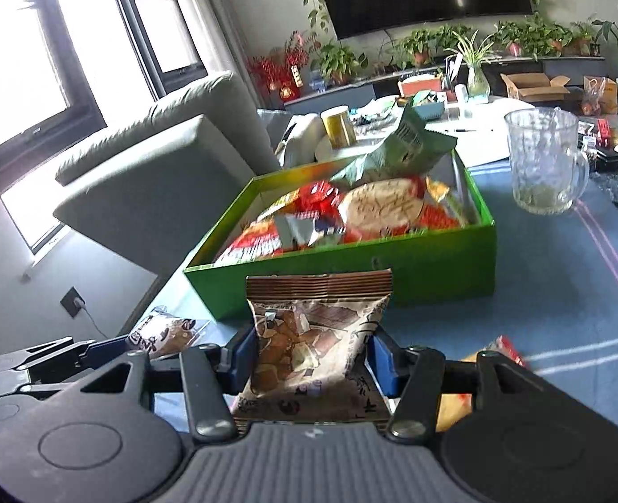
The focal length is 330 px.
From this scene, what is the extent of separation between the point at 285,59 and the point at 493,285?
248.2cm

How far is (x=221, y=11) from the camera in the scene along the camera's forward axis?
1.926 m

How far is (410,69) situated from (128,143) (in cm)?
211.4

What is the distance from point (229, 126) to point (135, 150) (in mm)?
205

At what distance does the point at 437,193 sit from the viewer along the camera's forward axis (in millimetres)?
282

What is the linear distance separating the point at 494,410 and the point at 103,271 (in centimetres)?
138.4

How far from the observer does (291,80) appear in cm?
223.9

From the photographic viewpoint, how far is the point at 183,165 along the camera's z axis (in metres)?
0.573

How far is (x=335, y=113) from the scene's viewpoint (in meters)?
0.922

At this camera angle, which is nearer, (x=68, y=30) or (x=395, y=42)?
(x=68, y=30)

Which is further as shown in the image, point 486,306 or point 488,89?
point 488,89

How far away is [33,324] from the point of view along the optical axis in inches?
31.26

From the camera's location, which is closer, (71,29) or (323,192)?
(323,192)

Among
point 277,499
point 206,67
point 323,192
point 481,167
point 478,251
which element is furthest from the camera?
point 206,67

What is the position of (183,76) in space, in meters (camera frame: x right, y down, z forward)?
(-0.843, -1.172, 1.887)

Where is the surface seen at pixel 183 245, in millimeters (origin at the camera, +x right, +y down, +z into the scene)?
(-336, -17, 842)

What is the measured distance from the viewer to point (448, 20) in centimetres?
183.9

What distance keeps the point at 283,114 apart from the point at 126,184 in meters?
0.481

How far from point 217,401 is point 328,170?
1.280ft

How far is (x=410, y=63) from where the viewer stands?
6.649ft

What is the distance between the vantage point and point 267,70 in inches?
86.53

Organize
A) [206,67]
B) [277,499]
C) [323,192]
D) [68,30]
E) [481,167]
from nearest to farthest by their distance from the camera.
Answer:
[277,499], [323,192], [481,167], [68,30], [206,67]

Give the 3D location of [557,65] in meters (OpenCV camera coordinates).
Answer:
(1.838, -1.379, 1.633)
